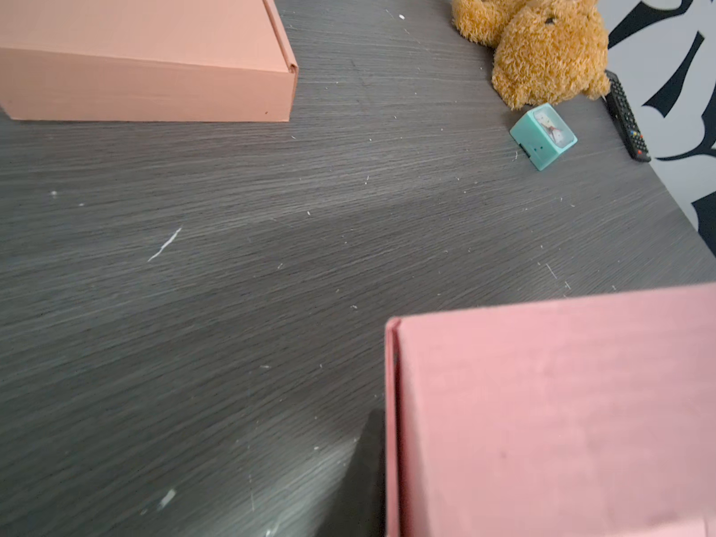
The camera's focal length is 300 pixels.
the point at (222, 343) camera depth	18 centimetres
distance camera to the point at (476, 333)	6 centimetres
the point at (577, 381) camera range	6 centimetres
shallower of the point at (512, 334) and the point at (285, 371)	the point at (512, 334)
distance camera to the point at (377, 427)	17 centimetres
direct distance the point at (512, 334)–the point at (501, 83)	40 centimetres
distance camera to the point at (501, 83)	35 centimetres
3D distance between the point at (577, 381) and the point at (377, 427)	13 centimetres
